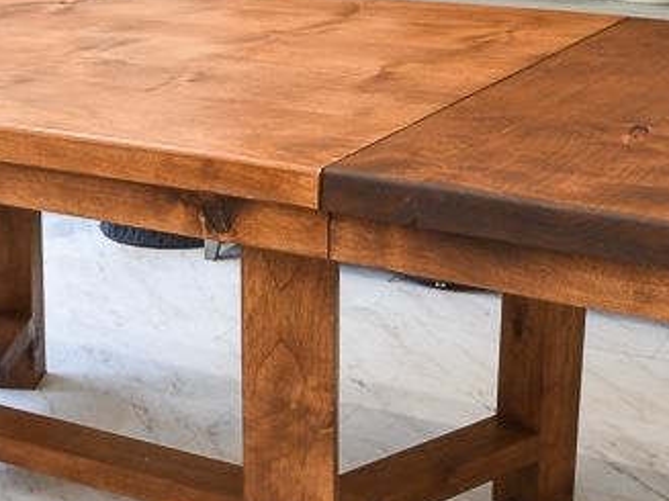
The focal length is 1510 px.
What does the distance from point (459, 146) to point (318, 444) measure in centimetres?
35

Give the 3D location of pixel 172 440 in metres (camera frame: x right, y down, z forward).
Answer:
(-0.29, 0.35, 2.72)

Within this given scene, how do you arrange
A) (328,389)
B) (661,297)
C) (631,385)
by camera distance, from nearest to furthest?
1. (661,297)
2. (328,389)
3. (631,385)

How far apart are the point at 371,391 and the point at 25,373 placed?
0.68 metres

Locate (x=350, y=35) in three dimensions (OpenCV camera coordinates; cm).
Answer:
(2, -29, 207)

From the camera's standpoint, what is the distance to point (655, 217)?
122 cm

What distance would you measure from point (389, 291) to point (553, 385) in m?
1.25

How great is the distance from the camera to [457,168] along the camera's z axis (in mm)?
1361

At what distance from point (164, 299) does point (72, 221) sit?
2.37 ft

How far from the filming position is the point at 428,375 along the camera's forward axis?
3073mm

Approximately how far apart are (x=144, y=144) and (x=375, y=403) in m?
1.55

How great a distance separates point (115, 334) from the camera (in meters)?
3.27

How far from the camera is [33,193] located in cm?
156

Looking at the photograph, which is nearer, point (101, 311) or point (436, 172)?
point (436, 172)

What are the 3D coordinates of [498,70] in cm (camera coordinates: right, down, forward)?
(19, -21, 184)

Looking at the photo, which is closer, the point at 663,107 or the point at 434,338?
the point at 663,107

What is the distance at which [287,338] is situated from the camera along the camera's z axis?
154cm

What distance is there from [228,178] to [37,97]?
359mm

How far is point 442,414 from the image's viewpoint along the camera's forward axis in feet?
9.43

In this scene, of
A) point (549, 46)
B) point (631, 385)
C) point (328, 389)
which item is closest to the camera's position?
point (328, 389)

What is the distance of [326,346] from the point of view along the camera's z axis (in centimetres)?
154

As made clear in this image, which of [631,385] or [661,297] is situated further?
[631,385]

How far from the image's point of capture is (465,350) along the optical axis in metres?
3.21
